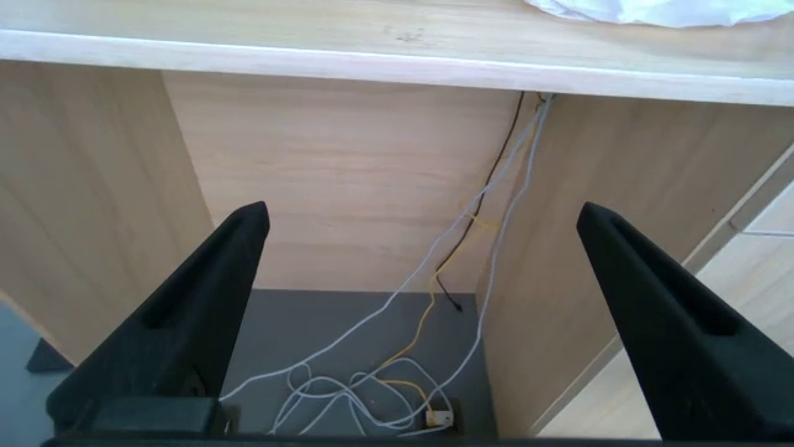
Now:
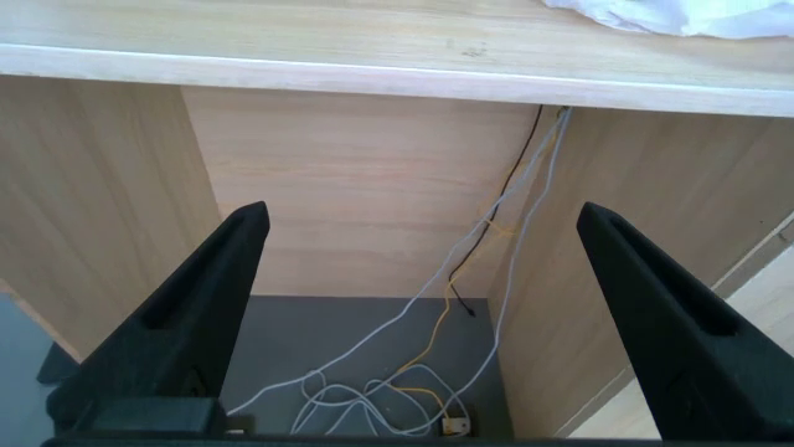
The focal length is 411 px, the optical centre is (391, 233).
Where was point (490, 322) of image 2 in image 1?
[476, 317]
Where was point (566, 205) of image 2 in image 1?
[546, 199]
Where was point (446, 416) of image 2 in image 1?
[429, 409]
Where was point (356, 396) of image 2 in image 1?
[341, 388]
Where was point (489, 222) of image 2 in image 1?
[473, 217]
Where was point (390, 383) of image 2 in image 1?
[375, 375]
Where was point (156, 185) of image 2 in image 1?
[138, 175]
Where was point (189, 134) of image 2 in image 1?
[173, 126]
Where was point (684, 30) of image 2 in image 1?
[620, 18]
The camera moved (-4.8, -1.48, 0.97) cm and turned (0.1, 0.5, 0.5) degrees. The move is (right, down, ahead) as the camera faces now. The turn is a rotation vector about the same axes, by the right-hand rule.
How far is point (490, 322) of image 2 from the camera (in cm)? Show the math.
Same point in image 1: (476, 317)
Lens distortion: small
Without the rotation = (476, 317) rotated by (-0.1, -0.5, -0.5) degrees = (473, 317)
Disparity in x = 473 - 490 = -17 px
Pixels from centre = 473 - 391 = 82 px
Depth = (focal length · move right - pixels from centre · move ahead) / disparity = (411 · (-4.8) - 82 · 0.97) / (-17) = (-1972.8 - 79.54) / (-17) = -2052.34 / (-17) = 120.7 cm
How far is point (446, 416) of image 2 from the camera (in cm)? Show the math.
Same point in image 1: (429, 409)
Lens distortion: small
Without the rotation = (429, 409) rotated by (-0.1, -0.5, -0.5) degrees = (427, 409)
Disparity in x = 427 - 446 = -19 px
Pixels from centre = 427 - 391 = 36 px
Depth = (focal length · move right - pixels from centre · move ahead) / disparity = (411 · (-4.8) - 36 · 0.97) / (-19) = (-1972.8 - 34.92) / (-19) = -2007.72 / (-19) = 105.7 cm
